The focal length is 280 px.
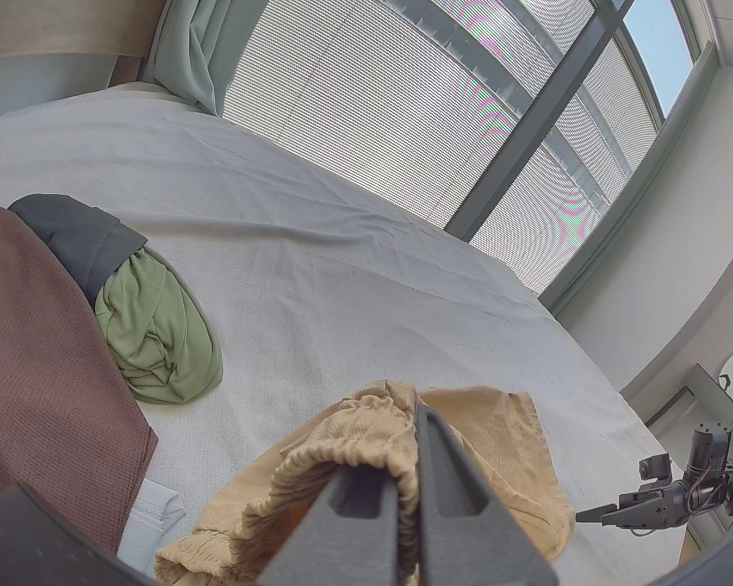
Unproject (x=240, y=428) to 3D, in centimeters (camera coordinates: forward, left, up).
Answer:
(21.6, 10.5, -11.2)

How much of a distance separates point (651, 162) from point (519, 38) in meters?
1.311

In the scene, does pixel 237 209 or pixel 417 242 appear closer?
pixel 237 209

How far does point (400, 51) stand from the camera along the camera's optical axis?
866 millimetres

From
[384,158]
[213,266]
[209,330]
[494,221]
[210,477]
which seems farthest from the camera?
[494,221]

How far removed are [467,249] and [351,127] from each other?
76.4 cm

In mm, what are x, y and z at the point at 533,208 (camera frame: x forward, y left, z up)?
(1388, -947, 473)

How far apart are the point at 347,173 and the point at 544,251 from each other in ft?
4.459

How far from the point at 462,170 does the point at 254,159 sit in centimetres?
102.5

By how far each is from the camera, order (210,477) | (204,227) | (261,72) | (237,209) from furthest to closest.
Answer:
1. (261,72)
2. (237,209)
3. (204,227)
4. (210,477)

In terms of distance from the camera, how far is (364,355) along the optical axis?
0.359m

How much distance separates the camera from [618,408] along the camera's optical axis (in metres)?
0.667

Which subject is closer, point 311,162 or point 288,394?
point 288,394

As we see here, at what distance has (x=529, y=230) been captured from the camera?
1.482m

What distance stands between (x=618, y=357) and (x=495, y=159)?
1510 mm

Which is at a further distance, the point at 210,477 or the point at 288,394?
the point at 288,394

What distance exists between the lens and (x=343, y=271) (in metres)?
0.493

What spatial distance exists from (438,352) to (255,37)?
44.98 inches

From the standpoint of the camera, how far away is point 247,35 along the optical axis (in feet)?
2.199

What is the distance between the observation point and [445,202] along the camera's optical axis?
4.562ft

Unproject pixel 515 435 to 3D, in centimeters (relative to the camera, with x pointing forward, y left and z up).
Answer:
(30.2, -17.8, -18.2)

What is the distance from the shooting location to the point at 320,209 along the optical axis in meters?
0.671

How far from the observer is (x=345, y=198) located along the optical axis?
0.861 m
